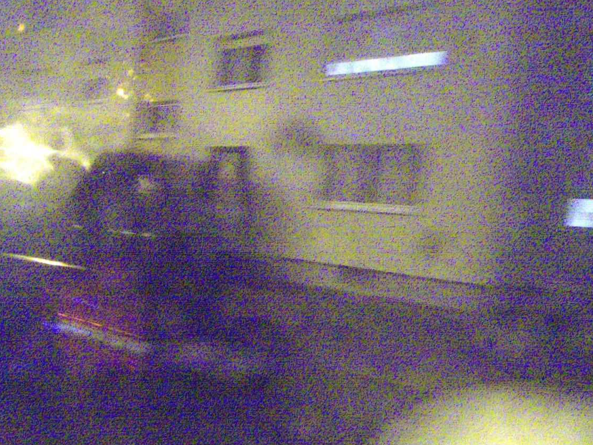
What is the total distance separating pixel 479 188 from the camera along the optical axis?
977 cm

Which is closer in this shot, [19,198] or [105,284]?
[105,284]

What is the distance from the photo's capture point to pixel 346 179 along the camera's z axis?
1164 cm

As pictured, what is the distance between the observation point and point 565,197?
36.9ft

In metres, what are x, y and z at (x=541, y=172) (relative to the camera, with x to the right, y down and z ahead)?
(5.39, -1.05, 11.56)

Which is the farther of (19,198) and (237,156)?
(237,156)

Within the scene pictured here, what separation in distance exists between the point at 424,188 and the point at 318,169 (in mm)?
2605

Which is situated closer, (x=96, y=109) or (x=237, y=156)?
(x=237, y=156)

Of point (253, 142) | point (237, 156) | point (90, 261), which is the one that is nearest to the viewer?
point (90, 261)

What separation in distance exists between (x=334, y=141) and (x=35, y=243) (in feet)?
30.9

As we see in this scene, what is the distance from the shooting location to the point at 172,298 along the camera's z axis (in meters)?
2.59

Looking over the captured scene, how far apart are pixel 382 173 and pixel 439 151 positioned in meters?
1.72

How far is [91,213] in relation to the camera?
2.40 meters

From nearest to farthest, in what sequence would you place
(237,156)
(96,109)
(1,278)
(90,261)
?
(90,261) < (1,278) < (237,156) < (96,109)

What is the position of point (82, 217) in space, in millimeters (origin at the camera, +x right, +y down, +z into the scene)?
(-967, -19, 2361)

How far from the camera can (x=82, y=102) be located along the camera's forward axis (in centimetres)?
1733

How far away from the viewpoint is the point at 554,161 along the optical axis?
11.4m

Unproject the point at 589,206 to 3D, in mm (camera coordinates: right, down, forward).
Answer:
(6364, -314, 11403)

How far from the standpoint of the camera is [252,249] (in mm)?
3491

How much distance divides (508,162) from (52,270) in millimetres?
9602

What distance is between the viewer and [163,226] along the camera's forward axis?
3139 mm

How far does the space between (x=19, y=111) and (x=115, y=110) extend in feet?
19.3

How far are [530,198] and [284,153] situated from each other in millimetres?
5628
